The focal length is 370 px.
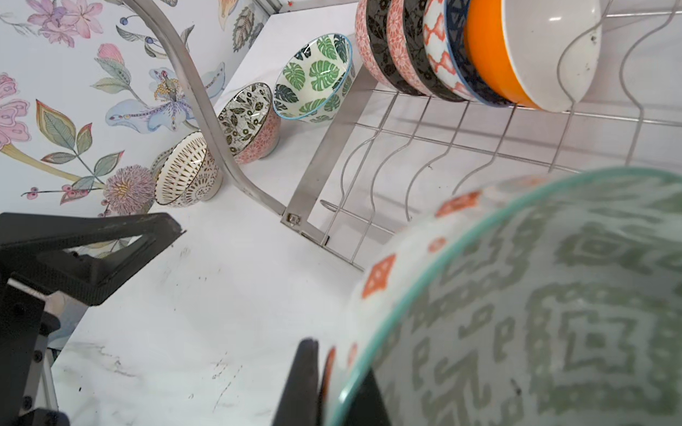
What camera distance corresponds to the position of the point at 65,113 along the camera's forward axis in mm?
563

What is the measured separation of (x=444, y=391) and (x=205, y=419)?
0.35 metres

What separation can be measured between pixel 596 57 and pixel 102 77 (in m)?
0.69

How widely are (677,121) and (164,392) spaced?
0.53 meters

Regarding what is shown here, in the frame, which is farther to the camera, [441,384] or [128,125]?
[128,125]

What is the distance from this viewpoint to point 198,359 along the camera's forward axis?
43.0 cm

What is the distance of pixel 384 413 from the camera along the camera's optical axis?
7.7 centimetres

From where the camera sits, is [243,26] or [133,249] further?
[243,26]

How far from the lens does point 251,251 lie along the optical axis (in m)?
0.45

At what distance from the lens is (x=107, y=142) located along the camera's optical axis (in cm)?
61.9

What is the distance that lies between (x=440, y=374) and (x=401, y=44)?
0.22m

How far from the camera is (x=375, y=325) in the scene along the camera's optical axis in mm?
71

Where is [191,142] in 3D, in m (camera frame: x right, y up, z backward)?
(-0.230, 0.104, -0.543)

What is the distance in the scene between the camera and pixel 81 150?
596 mm

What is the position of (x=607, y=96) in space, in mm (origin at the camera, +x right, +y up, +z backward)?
(208, 86, -281)

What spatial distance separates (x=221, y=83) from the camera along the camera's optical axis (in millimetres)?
730
